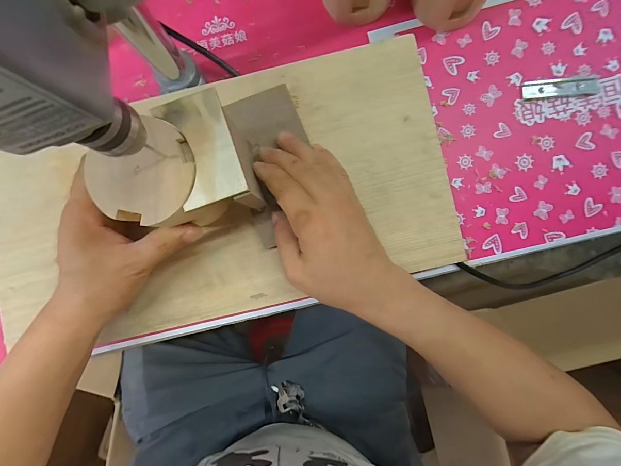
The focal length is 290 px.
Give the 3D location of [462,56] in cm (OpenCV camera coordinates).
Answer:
(16.7, -19.4, 32.1)

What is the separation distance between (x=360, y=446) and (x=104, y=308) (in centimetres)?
36.9

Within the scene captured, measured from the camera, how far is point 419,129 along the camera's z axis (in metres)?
0.300

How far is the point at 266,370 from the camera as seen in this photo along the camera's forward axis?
46.4 centimetres

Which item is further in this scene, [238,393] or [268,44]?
[238,393]

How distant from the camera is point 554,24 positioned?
313mm

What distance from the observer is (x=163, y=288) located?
31.0 cm

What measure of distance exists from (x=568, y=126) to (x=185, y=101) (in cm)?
38.1

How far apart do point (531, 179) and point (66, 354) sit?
0.478 metres

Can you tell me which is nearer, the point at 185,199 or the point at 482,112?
the point at 185,199

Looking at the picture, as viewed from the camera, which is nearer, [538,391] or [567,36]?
[538,391]

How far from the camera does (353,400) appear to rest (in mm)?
422

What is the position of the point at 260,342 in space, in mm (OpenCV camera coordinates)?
(-140, 303, 813)

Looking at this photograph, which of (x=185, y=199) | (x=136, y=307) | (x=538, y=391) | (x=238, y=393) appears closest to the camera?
(x=185, y=199)

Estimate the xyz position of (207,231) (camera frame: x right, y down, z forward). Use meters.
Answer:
(-0.108, -0.002, 0.307)

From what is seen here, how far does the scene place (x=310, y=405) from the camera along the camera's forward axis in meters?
0.442

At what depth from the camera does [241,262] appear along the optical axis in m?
0.306

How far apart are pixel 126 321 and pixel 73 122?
0.263 m

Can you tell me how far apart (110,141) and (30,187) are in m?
0.288

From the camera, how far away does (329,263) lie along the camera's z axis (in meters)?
0.232

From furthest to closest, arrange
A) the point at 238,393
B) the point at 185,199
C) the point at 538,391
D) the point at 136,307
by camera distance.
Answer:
the point at 238,393 > the point at 136,307 > the point at 538,391 > the point at 185,199

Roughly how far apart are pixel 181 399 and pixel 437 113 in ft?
1.731

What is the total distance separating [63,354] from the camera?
0.790 ft
